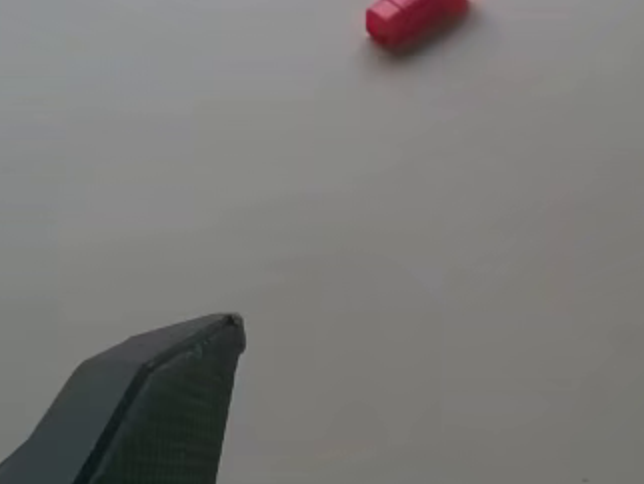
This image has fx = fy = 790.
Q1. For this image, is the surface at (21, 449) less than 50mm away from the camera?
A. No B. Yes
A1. A

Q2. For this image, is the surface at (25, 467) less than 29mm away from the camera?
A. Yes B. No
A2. B

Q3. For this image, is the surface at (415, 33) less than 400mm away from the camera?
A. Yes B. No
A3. A

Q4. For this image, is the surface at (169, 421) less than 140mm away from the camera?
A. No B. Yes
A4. B

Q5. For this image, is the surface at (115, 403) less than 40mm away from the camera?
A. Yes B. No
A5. B

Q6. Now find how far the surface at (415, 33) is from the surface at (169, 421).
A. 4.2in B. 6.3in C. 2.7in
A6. B

